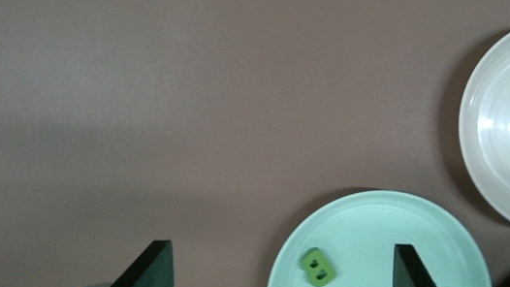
**So how long's the small green letter at (316, 265)?**
It comes to about 3.4 cm.

**Give me the width of the small green letter at (316, 265), please.**
About 2.3 cm.

**what's the real distance the small green letter at (316, 265) to the green plate at (357, 229)**
About 4.9 cm.

